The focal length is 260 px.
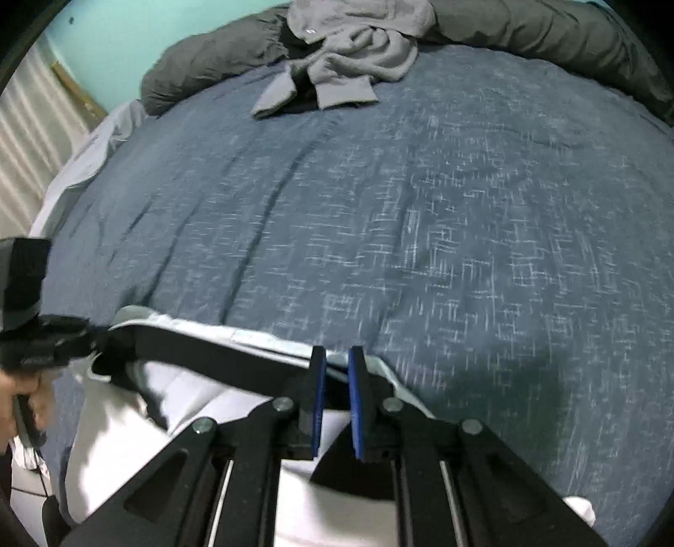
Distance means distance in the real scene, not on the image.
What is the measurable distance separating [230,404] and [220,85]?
0.799 metres

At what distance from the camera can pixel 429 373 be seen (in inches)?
4.79

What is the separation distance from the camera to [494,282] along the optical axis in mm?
131

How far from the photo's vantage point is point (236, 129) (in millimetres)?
319

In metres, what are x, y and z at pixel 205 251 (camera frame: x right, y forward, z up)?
(-0.116, 0.207, 0.031)

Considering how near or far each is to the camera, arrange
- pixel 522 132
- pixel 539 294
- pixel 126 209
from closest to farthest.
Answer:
1. pixel 539 294
2. pixel 522 132
3. pixel 126 209

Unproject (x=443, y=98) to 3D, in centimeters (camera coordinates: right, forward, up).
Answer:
(13.1, 23.3, 23.1)

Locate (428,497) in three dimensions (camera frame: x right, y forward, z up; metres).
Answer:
(0.021, 0.041, -0.047)

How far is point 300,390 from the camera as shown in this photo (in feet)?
0.280

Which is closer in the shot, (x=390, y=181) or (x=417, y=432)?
(x=417, y=432)

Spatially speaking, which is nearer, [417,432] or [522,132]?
[417,432]

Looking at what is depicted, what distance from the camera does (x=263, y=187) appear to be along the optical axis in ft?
0.734

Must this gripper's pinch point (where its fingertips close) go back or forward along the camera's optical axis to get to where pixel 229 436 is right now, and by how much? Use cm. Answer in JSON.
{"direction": "back", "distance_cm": 6.5}

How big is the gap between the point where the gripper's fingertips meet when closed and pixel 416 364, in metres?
0.041

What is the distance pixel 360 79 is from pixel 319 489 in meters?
0.438

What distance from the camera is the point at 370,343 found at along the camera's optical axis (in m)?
0.137

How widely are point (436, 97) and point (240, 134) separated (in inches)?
10.64

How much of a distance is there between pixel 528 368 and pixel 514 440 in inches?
1.57

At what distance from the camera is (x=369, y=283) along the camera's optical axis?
5.99 inches

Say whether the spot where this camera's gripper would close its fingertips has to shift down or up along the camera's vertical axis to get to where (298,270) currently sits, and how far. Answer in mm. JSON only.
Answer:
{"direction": "up", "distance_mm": 47}

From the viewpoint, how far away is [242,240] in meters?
0.197

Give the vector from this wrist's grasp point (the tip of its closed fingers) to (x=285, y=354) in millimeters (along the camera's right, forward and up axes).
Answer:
(-30, 12, -2)

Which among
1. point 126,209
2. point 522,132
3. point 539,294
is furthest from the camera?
point 126,209

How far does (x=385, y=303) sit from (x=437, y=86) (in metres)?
0.320

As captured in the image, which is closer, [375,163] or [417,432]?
[417,432]

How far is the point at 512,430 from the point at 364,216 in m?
0.164

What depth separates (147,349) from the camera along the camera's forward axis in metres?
0.158
